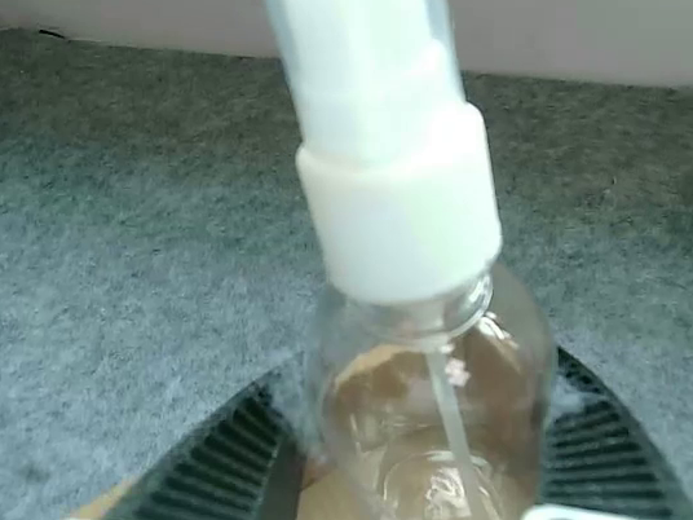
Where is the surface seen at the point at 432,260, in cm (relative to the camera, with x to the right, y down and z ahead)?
(1.2, 0.0, 8.2)

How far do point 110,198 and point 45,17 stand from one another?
0.205 metres

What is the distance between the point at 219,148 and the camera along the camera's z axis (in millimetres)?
291

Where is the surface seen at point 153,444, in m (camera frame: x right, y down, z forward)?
(-0.061, 0.058, 0.184)

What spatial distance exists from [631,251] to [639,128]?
0.076 metres

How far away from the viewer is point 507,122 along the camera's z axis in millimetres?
276

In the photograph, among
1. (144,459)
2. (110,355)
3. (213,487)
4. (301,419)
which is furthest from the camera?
(110,355)

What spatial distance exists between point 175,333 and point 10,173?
0.151 metres

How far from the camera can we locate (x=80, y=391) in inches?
7.94

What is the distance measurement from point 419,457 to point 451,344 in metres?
0.024

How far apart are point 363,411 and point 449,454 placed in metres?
0.017

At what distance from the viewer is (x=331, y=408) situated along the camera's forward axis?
107 mm

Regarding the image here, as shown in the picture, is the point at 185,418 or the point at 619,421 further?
the point at 185,418

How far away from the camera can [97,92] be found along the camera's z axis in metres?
0.342

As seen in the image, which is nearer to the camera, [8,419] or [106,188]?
[8,419]

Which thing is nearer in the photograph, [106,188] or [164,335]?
[164,335]

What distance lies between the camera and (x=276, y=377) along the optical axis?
4.63 inches

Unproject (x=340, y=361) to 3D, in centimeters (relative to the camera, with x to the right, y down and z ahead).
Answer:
(-0.1, 1.8, 10.3)

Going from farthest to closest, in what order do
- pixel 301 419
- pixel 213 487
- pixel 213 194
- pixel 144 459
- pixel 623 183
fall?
pixel 213 194, pixel 623 183, pixel 144 459, pixel 301 419, pixel 213 487

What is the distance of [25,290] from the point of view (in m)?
0.239

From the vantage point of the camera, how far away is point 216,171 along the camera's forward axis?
0.278m

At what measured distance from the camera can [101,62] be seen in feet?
1.206

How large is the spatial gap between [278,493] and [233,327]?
11.9 cm
